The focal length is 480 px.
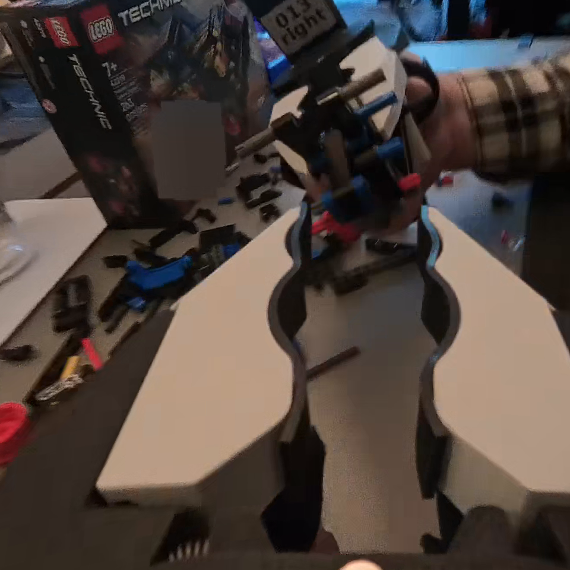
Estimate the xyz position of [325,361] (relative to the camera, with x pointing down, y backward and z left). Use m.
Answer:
(0.048, -0.309, -0.030)

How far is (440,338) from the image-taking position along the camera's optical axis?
9.7 cm

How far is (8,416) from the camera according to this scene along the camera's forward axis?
322 millimetres

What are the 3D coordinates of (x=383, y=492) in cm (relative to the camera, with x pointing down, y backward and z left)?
(10.2, -23.8, -5.2)

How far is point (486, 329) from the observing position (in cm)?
8.4

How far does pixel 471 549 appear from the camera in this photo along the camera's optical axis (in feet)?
0.178

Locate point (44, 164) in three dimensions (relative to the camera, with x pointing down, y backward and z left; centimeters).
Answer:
(-15.5, -65.4, 28.9)

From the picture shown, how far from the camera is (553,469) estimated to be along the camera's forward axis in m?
0.061

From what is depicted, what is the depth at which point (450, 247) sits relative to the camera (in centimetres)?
10.7

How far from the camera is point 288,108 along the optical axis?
0.830ft

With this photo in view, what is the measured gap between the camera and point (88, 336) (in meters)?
0.384

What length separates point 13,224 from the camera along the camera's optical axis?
53.2 centimetres
